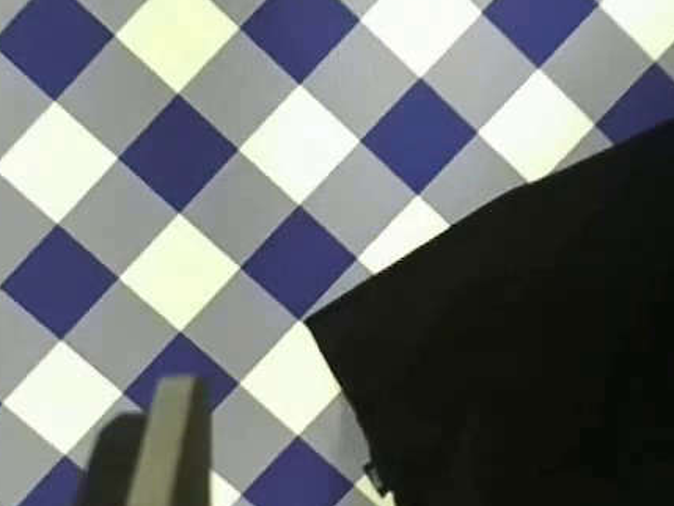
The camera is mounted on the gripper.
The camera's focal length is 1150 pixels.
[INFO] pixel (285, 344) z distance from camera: 581 mm.
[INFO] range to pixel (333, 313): 575 mm.
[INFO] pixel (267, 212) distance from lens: 573 mm.
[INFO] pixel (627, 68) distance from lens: 585 mm.
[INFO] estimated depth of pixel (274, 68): 565 mm.
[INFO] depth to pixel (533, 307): 472 mm.
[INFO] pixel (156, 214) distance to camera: 568 mm.
